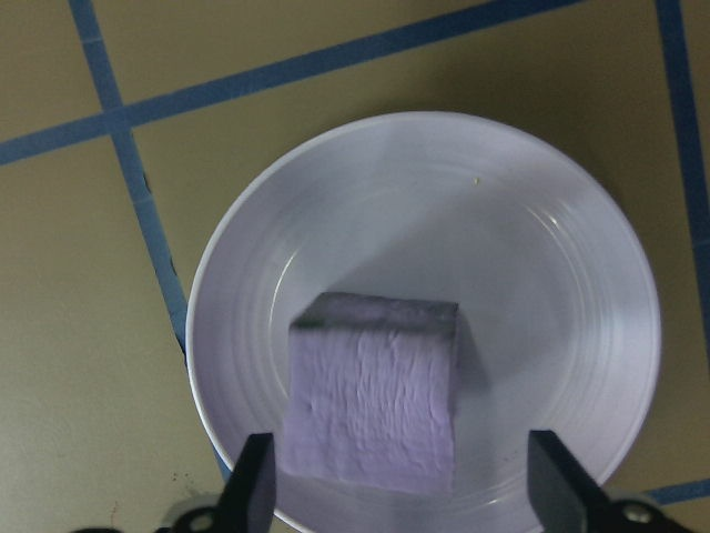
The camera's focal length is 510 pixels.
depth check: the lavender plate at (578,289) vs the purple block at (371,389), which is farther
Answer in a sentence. Comparing how far the lavender plate at (578,289) and the purple block at (371,389) are from the camera, the farther is the lavender plate.
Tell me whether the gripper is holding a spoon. No, it isn't.
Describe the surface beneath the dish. It is a flat tan surface crossed by strips of blue tape.
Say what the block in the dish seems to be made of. It seems to be made of a soft, foam-like or spongy material with a wrinkled top.
